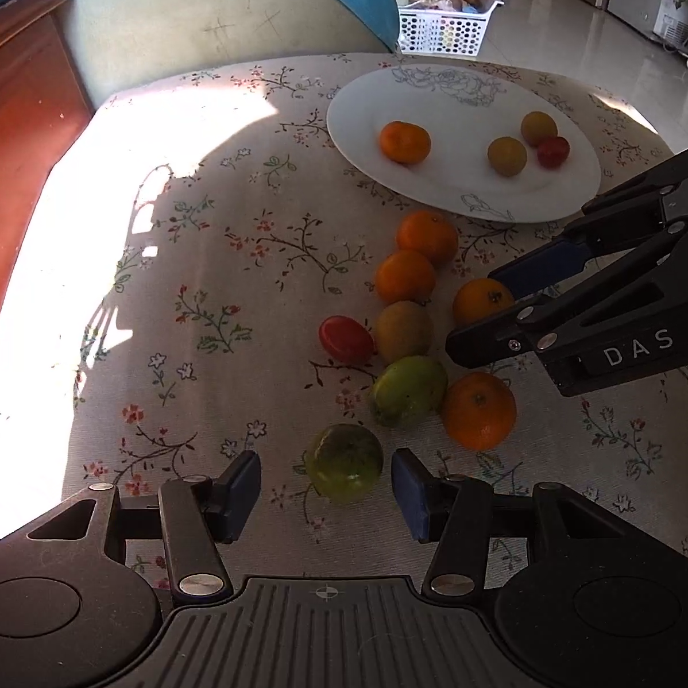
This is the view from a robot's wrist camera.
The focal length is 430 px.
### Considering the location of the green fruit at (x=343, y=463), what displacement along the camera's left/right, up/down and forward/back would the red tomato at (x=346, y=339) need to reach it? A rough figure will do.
Left: 0 inches, down: 2 inches and back: 2 inches.

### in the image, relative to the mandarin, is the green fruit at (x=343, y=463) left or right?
Left.

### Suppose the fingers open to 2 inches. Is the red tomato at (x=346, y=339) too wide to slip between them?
No.

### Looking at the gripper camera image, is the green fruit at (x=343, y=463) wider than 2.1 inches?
No.

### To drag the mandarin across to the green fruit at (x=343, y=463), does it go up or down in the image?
Down.

